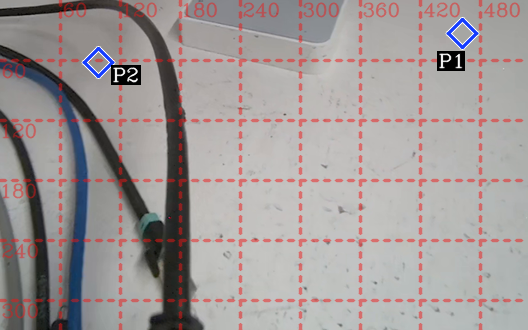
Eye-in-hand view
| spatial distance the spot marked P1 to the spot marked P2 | 24.9 cm. |
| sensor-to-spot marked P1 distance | 30.8 cm. |
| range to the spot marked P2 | 28.1 cm. |
